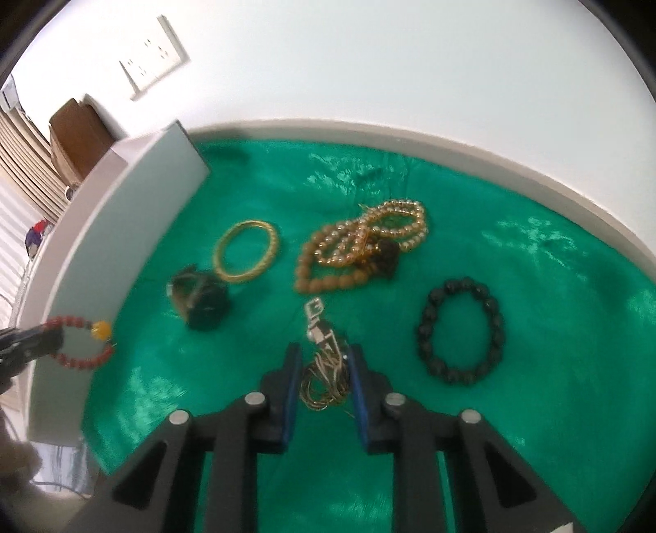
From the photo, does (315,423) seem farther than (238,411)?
Yes

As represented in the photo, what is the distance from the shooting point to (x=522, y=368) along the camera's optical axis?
130 mm

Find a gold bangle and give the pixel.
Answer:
[246, 256]

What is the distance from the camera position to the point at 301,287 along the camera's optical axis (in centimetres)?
19.2

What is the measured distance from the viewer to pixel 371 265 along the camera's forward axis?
18.1 centimetres

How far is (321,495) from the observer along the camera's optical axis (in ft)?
0.417

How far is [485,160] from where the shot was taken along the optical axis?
16.2 cm

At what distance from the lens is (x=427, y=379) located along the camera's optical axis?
148 millimetres

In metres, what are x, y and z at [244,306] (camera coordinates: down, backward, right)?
(0.019, -0.202, -0.066)

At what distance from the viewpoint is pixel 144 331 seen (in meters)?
0.218

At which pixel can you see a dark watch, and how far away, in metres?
(201, 299), 0.179 metres

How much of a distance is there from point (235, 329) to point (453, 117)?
25.4 cm

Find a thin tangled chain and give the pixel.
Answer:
(322,377)

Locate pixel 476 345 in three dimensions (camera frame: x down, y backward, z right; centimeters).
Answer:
(4.3, -14.8, 10.7)

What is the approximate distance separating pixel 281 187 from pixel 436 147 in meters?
0.159

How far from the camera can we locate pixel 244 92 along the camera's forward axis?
0.223 metres

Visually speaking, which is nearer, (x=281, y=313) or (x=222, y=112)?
(x=281, y=313)

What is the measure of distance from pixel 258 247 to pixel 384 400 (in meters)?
0.182

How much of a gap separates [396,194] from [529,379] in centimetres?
18.7

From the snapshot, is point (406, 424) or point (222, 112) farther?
point (222, 112)

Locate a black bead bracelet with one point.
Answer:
[461, 330]
